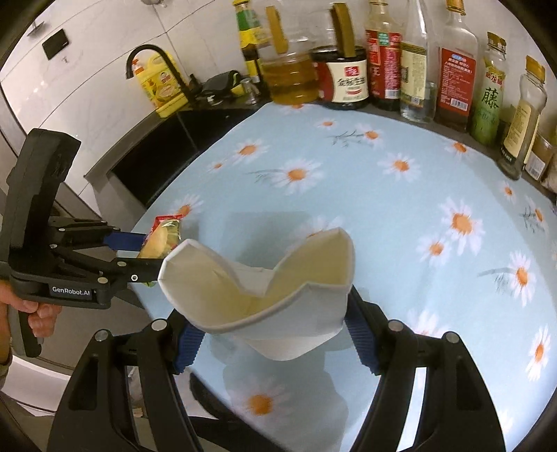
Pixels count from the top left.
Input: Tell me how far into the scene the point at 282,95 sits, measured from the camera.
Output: It's roughly 14.3 inches from the lens.
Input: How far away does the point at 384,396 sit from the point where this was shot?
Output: Its depth is about 1.6 inches.
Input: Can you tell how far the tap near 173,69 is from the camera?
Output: Close to 17.9 inches.
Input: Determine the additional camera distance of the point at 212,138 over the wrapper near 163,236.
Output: Something like 16.9 inches.
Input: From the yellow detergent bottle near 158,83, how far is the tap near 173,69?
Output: Just about 3.4 inches.
